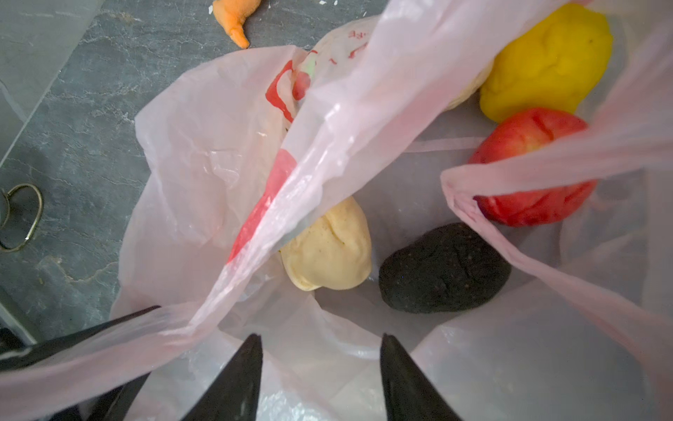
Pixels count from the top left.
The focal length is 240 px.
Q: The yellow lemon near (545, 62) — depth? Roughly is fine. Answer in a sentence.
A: The yellow lemon near (545, 62) lies at roughly 15 cm from the camera.
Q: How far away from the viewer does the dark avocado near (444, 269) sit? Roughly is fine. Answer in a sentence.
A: From the viewpoint of this photo, the dark avocado near (444, 269) is 15 cm away.
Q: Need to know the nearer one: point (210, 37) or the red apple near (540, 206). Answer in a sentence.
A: Of point (210, 37) and the red apple near (540, 206), the one in front from the camera's view is the red apple near (540, 206).
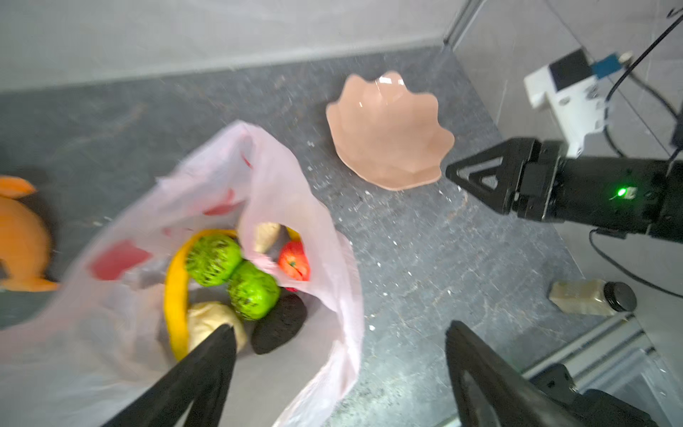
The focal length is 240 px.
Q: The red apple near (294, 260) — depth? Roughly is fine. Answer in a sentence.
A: The red apple near (294, 260) lies at roughly 35 cm from the camera.
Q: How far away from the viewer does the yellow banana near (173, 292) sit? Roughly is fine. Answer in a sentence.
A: From the viewpoint of this photo, the yellow banana near (173, 292) is 34 cm away.
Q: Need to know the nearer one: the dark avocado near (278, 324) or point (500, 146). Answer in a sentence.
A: Of the dark avocado near (278, 324) and point (500, 146), the one in front from the camera's view is point (500, 146).
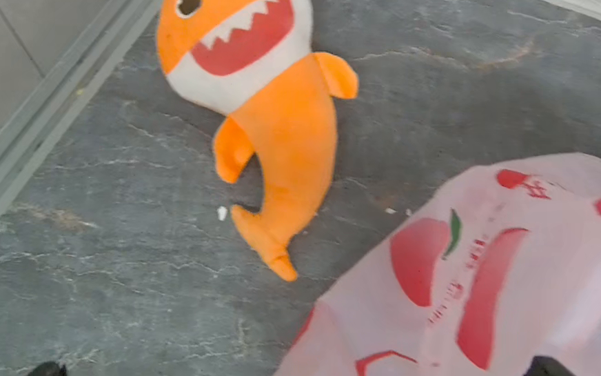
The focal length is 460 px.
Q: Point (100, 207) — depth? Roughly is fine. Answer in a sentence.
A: Point (100, 207) lies at roughly 36 cm from the camera.
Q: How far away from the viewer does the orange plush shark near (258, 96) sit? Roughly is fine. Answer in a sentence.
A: From the viewpoint of this photo, the orange plush shark near (258, 96) is 32 cm away.
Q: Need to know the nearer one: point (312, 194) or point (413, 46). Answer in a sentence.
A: Of point (312, 194) and point (413, 46), the one in front from the camera's view is point (312, 194).
